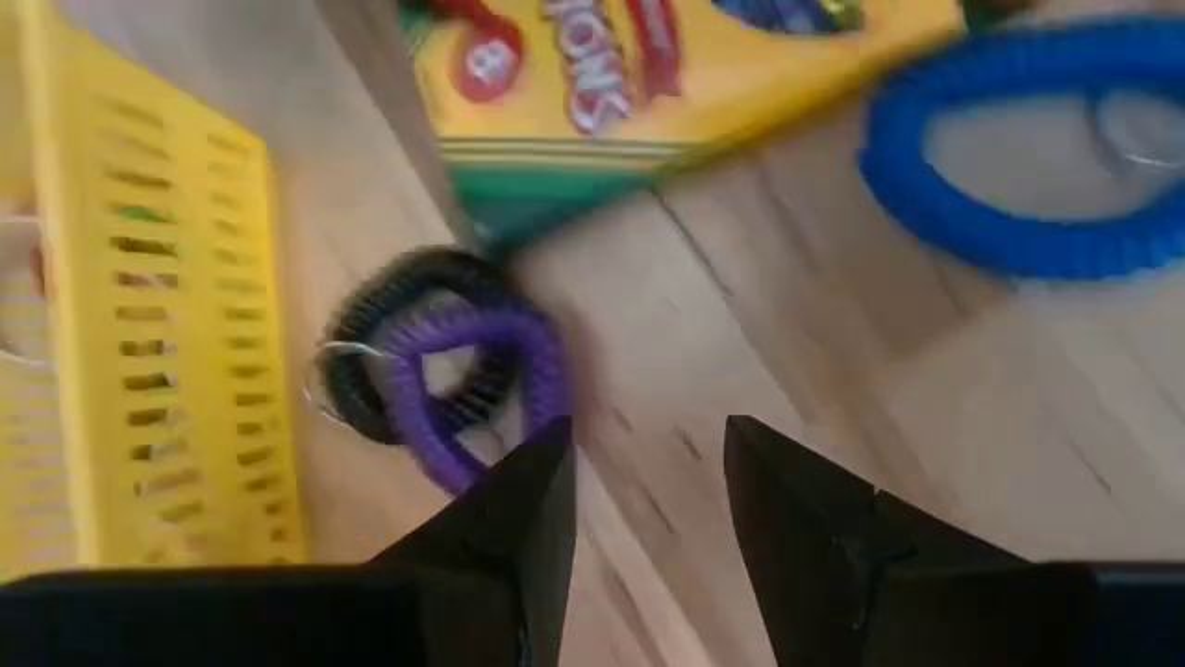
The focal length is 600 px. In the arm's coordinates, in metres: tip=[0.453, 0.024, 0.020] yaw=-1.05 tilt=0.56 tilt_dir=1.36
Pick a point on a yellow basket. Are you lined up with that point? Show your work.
Yellow basket: at (139, 315)
Where the gripper would land: (699, 420)
Gap right in the image ≈ -0.102 m
Gap up in the image ≈ 0.022 m
Image right, in the arm's axes = (cos(yaw), sin(yaw)) = (cos(-1.05), sin(-1.05)) = (0.498, -0.867)
Image up, in the arm's axes = (-sin(yaw), cos(yaw)) = (0.867, 0.498)
Move = gap right * image right + gap up * image up = -0.102 * (0.498, -0.867) + 0.022 * (0.867, 0.498) = (-0.032, 0.099) m
New position = tip + move = (0.453, 0.024) + (-0.032, 0.099) = (0.421, 0.123) m
Length of the move = sqrt((-0.032)^2 + 0.099^2) = 0.104 m
Lined up (within 0.02 m)? 0.104 >= 0.02, so no
